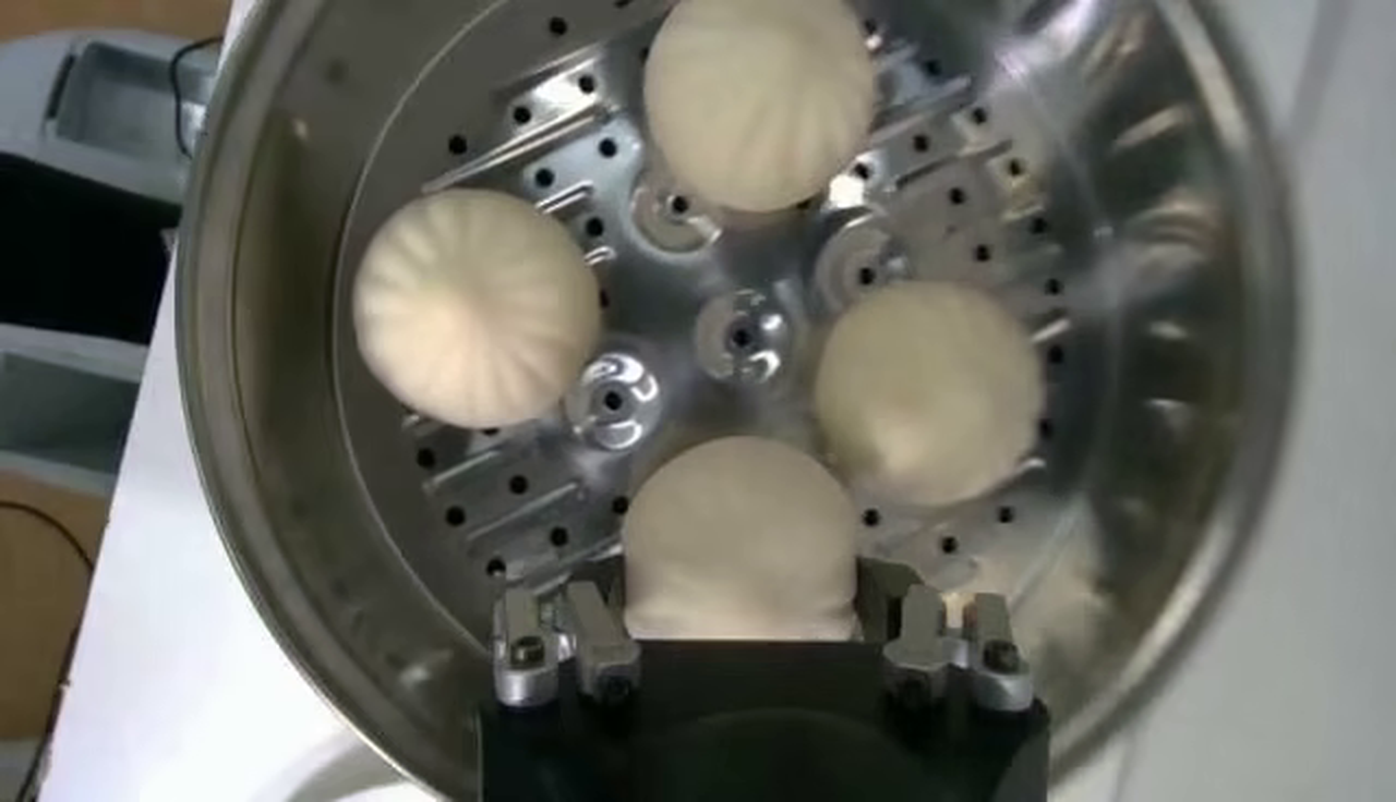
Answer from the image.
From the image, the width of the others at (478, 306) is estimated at three inches.
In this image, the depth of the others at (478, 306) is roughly eight inches.
